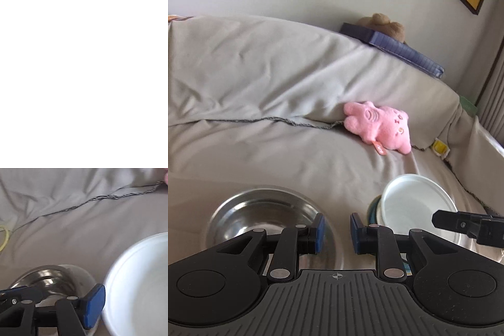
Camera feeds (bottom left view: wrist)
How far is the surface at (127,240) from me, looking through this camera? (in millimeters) roughly 434 millimeters
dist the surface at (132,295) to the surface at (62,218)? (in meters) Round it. roughly 0.39 meters
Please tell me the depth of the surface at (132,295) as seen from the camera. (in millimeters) roughly 264 millimeters
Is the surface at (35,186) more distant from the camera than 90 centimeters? no
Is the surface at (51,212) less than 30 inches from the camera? yes
